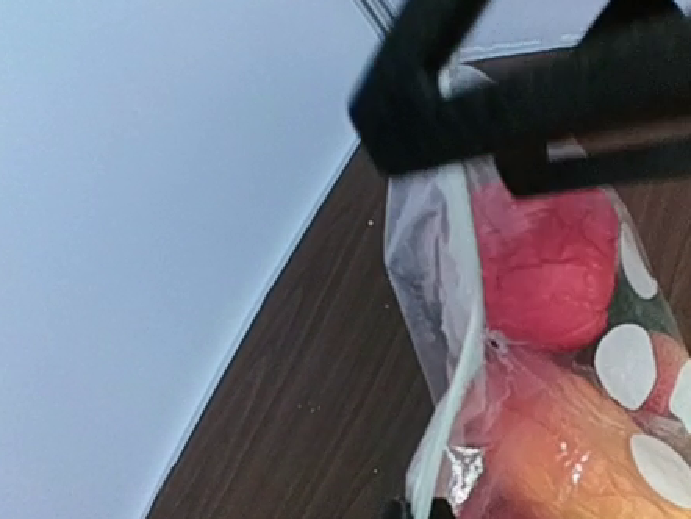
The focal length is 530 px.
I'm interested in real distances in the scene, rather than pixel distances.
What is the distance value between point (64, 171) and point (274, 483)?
344 millimetres

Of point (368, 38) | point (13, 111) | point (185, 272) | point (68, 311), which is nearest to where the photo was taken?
point (13, 111)

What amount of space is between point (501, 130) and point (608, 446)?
0.119m

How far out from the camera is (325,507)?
0.377 m

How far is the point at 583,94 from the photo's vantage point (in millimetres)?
54

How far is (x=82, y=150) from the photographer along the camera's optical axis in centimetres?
46.5

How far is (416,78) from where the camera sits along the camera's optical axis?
0.230 feet

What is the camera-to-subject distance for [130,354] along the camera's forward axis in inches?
20.14

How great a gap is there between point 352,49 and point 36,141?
1.405 ft

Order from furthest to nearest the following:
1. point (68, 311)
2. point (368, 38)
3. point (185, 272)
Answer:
1. point (368, 38)
2. point (185, 272)
3. point (68, 311)

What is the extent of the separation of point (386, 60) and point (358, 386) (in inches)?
15.05

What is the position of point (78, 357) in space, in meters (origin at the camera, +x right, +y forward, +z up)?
(-0.266, 0.474, -0.096)

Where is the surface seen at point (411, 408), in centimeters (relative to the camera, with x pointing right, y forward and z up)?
(4.9, 38.5, -11.3)

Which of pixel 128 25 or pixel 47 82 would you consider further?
pixel 128 25

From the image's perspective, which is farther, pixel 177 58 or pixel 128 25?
pixel 177 58

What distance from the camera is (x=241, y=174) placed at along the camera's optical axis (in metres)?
0.589

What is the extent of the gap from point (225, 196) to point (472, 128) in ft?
1.754

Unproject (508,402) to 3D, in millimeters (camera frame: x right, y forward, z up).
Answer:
(49, 150, -44)

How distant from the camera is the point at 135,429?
51.5cm

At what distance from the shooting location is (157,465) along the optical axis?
529 mm

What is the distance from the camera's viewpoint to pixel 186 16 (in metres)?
0.521

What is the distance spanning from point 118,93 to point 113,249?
0.156 meters

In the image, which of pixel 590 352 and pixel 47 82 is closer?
pixel 590 352
